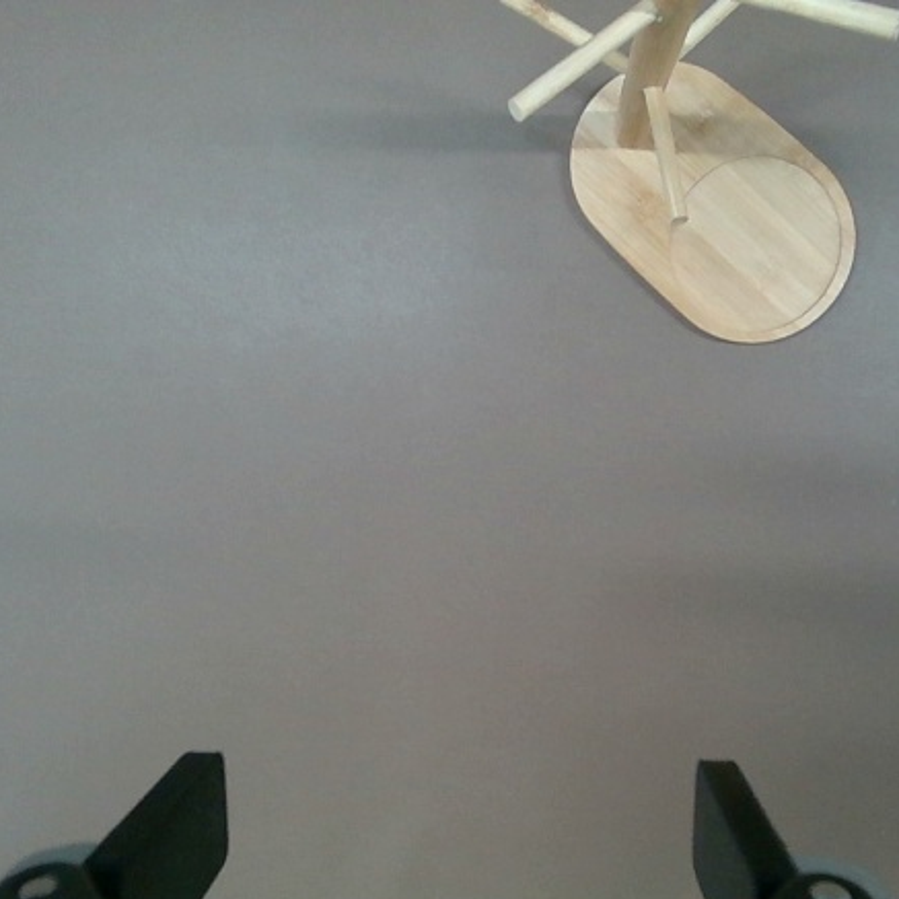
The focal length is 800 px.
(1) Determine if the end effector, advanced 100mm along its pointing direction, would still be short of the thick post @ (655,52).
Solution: Yes
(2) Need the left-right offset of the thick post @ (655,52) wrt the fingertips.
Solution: Right 7.9cm
